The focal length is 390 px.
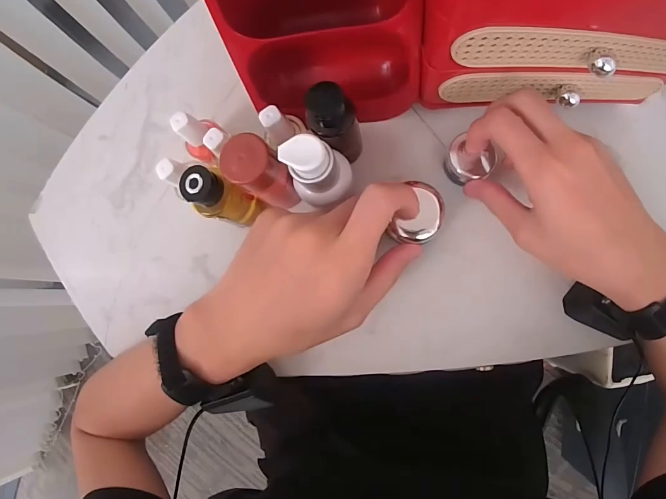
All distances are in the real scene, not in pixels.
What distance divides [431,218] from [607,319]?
154 mm

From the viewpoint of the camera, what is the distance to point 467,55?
0.20m

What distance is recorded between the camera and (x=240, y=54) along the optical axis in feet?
0.74

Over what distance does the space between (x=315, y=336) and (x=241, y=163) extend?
4.35 inches

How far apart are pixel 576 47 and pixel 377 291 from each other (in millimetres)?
201

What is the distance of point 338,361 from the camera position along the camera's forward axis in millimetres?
299

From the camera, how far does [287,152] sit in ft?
0.66

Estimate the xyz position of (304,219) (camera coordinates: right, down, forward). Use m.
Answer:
(-0.017, -0.017, 0.223)

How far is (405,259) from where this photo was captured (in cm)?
25.5

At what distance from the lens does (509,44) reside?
0.593 ft

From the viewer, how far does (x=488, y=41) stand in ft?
0.59

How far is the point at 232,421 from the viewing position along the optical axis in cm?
109.9

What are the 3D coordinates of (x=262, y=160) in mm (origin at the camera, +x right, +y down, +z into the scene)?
(-41, -49, 213)

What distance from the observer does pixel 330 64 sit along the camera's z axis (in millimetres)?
282

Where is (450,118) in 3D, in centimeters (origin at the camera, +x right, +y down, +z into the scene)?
(9.2, -10.5, 28.8)

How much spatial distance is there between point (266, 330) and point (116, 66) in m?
0.63
